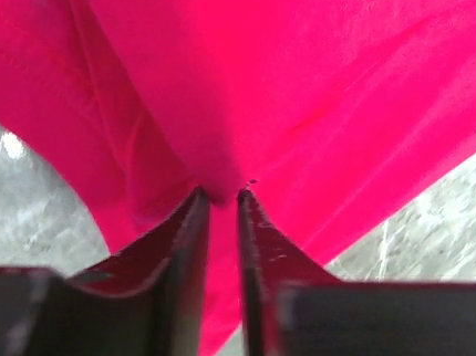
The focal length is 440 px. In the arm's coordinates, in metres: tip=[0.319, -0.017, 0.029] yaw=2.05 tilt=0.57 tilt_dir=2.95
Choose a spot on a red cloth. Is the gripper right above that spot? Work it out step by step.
Red cloth: pixel (324, 41)
Going straight down, the gripper lands at: (219, 191)
Error right in the image: about 0.040 m
Error up in the image: about 0.049 m
Image right, in the arm's axes = (cos(yaw), sin(yaw)) = (cos(2.05), sin(2.05)) = (-0.461, 0.887)
Image up, in the arm's axes = (-sin(yaw), cos(yaw)) = (-0.887, -0.461)
Move = error right * image right + error up * image up = 0.040 * (-0.461, 0.887) + 0.049 * (-0.887, -0.461) = (-0.062, 0.013) m
Target = tip + move = (0.319, -0.017) + (-0.062, 0.013) = (0.257, -0.004) m
Length of the move = sqrt((-0.062)^2 + 0.013^2) = 0.063 m
Lined up (within 0.02 m)? 0.063 >= 0.02, so no
